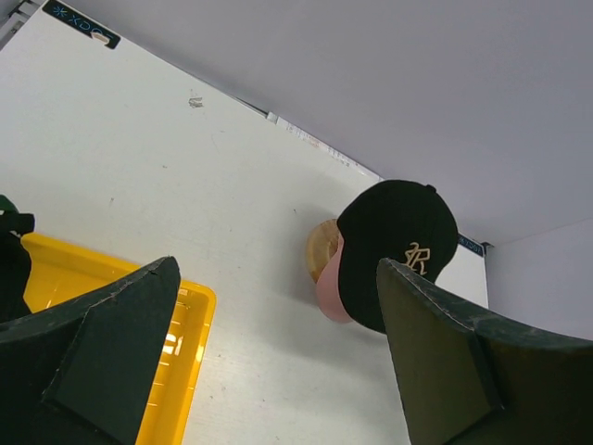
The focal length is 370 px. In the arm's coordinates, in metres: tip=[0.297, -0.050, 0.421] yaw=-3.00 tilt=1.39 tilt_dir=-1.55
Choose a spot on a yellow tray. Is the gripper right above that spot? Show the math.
Yellow tray: pixel (67, 271)
Where the gripper would land: (111, 359)
Error right in the image ~ -0.075 m
Error up in the image ~ 0.100 m
Image right, in the arm's axes = (cos(yaw), sin(yaw)) = (cos(-3.00), sin(-3.00)) = (-0.990, -0.141)
Image up, in the arm's axes = (-sin(yaw), cos(yaw)) = (0.141, -0.990)
Move = error right * image right + error up * image up = -0.075 * (-0.990, -0.141) + 0.100 * (0.141, -0.990) = (0.088, -0.088) m
Target = tip + move = (0.297, -0.050) + (0.088, -0.088) = (0.385, -0.138) m
Length of the move = sqrt(0.088**2 + (-0.088)**2) = 0.124 m
Lined up (within 0.02 m)? 0.124 >= 0.02, so no
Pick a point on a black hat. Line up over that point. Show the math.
Black hat: pixel (400, 222)
Where the gripper would land: (111, 359)
Error right in the image ~ 0.305 m
Error up in the image ~ 0.182 m
Image right, in the arm's axes = (cos(yaw), sin(yaw)) = (cos(-3.00), sin(-3.00)) = (-0.990, -0.141)
Image up, in the arm's axes = (-sin(yaw), cos(yaw)) = (0.141, -0.990)
Move = error right * image right + error up * image up = 0.305 * (-0.990, -0.141) + 0.182 * (0.141, -0.990) = (-0.276, -0.223) m
Target = tip + move = (0.297, -0.050) + (-0.276, -0.223) = (0.021, -0.273) m
Length of the move = sqrt((-0.276)**2 + (-0.223)**2) = 0.355 m
Lined up before moving (within 0.02 m)? 0.355 >= 0.02, so no
